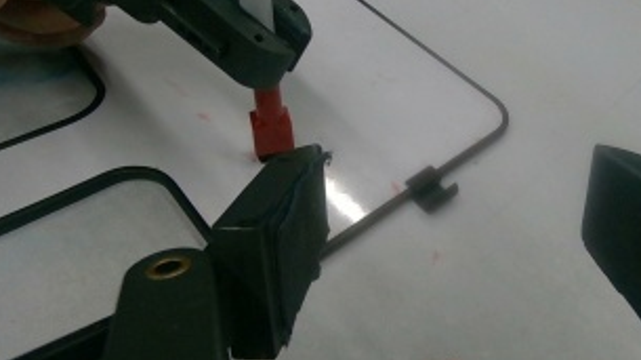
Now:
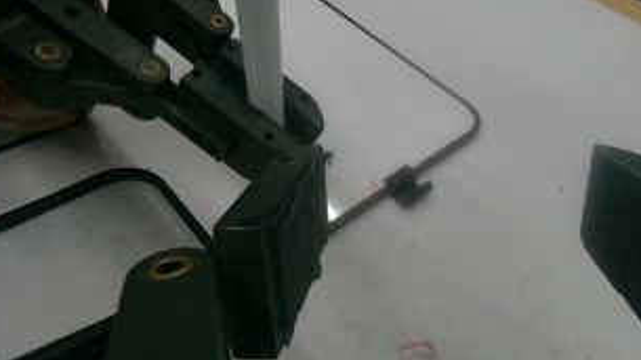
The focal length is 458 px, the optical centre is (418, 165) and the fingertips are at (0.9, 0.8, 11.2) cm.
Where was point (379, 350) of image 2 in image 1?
out of view
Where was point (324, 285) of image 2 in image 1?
[341, 297]
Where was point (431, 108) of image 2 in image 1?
[457, 104]
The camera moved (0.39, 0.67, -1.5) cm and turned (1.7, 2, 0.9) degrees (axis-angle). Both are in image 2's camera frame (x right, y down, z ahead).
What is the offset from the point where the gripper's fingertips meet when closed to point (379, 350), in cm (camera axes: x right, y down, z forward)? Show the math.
Match in image 1: out of view, so can't triangulate
Depth: about 17.0 cm
Right of the camera = (x - centre x) * depth / focal length = (379 - 418) * 17.0 / 458 = -1.4 cm
Down from the camera = (y - centre y) * depth / focal length = (350 - 165) * 17.0 / 458 = 6.9 cm
Offset = (right, down, depth) - fingertips = (-1.4, 6.9, 17.0) - (0.9, 0.8, 11.2) = (-2.3, 6.1, 5.8) cm
Between the fingers? no
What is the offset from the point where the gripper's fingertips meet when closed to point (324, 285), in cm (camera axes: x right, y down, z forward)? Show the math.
Match in image 1: (341, 297)
Lens distortion: small
Corrected for the turn = (341, 297) rotated by (-1.7, -2, -0.9) degrees = (326, 314)
Disparity in y = 314 - 285 = 29 px
Pixels from centre = 314 - 165 = 149 px
Depth = (focal length * move down - pixels from centre * move ahead) / disparity = (458 * 0.67 - 149 * (-1.5)) / 29 = (306.86 - (-223.5)) / 29 = 530.36 / 29 = 18.3 cm
Right of the camera = (x - centre x) * depth / focal length = (324 - 418) * 18.3 / 458 = -3.8 cm
Down from the camera = (y - centre y) * depth / focal length = (285 - 165) * 18.3 / 458 = 4.8 cm
Offset = (right, down, depth) - fingertips = (-3.8, 4.8, 18.3) - (0.9, 0.8, 11.2) = (-4.7, 4.0, 7.1) cm
Between the fingers? no
